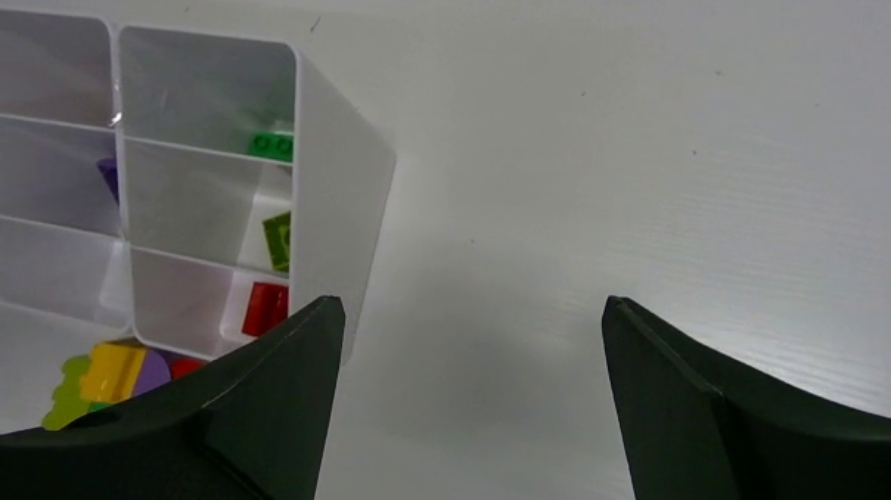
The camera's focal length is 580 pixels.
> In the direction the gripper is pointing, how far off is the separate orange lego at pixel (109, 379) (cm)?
About 6.5 centimeters along the axis.
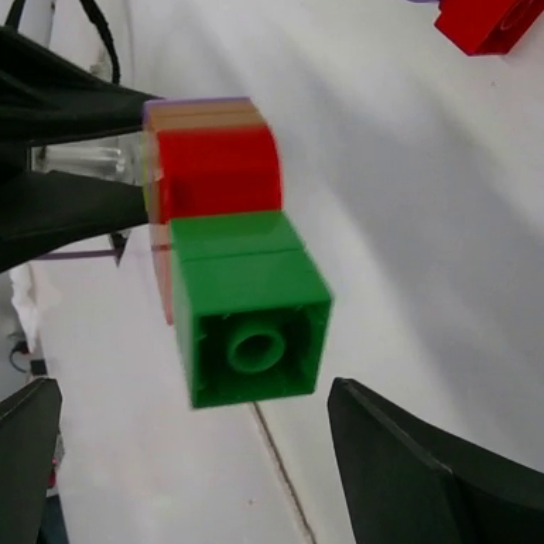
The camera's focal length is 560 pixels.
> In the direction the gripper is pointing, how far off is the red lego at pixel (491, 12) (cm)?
About 11.6 centimeters along the axis.
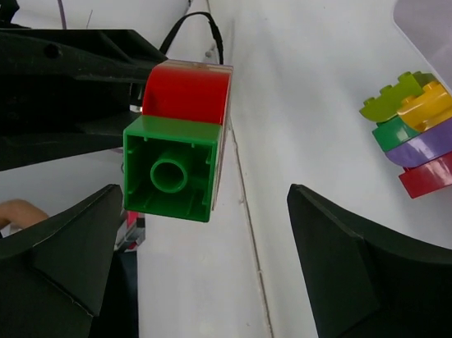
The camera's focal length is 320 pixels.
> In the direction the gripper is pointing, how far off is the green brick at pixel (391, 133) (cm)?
About 8.1 centimeters along the axis.
